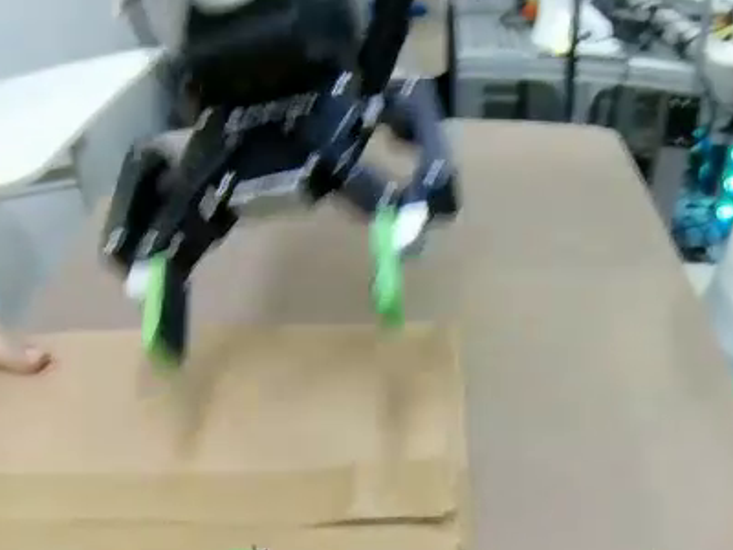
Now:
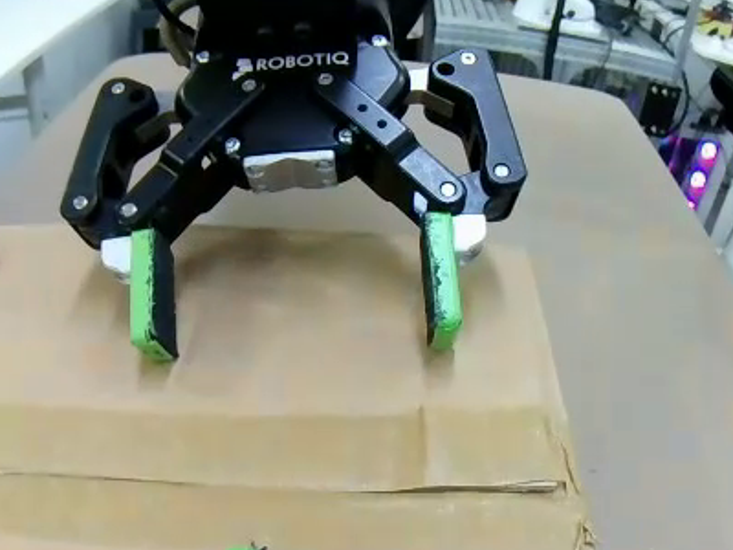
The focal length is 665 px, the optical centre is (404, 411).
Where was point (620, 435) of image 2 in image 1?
[567, 462]
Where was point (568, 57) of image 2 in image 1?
[589, 78]
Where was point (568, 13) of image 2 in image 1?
[585, 35]
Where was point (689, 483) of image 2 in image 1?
[627, 500]
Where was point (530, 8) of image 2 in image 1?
[547, 33]
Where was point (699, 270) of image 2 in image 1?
[666, 301]
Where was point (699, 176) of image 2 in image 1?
out of view
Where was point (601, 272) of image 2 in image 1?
[570, 313]
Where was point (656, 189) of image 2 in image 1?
[635, 224]
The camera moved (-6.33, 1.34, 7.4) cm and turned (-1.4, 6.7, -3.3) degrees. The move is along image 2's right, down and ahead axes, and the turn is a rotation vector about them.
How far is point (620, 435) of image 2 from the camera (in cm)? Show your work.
Match in image 1: (567, 462)
Lens distortion: small
With the camera's turn undone = (567, 462) rotated by (1.4, -6.7, 3.3) degrees = (484, 452)
Shift in x = 484 - 620 = -136 px
Pixels from centre = 484 - 404 = 80 px
Depth = (focal length * move right - pixels from centre * move ahead) / shift = (665 * (-6.33) - 80 * 7.4) / (-136) = (-4209.45 - 592) / (-136) = -4801.45 / (-136) = 35.3 cm
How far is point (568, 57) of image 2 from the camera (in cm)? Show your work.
Match in image 1: (589, 78)
Lens distortion: too large to triangulate
Depth ≈ 134.1 cm
